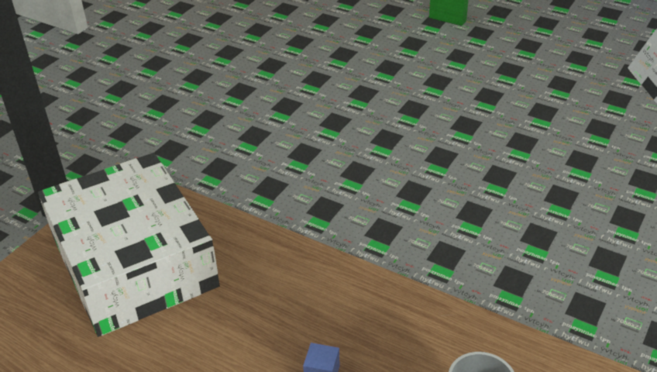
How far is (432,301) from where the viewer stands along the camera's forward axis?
1014 millimetres

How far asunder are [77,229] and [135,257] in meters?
0.097

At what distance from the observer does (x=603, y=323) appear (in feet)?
6.935

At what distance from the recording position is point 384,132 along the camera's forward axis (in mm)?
2774

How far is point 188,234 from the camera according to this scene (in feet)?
3.263

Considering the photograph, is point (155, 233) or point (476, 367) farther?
point (155, 233)

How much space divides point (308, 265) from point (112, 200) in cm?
26.8

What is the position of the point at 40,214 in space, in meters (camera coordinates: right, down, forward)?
(-0.886, 0.087, 2.497)

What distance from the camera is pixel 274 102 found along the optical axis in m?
2.927

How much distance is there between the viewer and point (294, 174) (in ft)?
8.569

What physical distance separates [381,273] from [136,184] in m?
0.343

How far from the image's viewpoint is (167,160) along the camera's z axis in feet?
8.817

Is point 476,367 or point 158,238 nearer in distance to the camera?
point 476,367

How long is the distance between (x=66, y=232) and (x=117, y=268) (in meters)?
0.100

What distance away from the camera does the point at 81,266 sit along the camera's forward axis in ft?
3.139

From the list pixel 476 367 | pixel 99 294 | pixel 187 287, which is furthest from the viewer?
pixel 187 287

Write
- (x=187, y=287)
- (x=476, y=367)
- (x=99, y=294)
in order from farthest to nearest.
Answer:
(x=187, y=287) > (x=99, y=294) > (x=476, y=367)

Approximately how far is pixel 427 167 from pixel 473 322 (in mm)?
1657

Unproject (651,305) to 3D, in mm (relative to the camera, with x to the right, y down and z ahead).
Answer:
(860, 318, 2155)

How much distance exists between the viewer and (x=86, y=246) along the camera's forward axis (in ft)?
3.223

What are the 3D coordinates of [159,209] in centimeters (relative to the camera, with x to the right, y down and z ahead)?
(-21.4, 3.0, 103.1)

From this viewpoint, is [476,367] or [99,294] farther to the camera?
[99,294]

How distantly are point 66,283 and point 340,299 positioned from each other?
35.8 cm
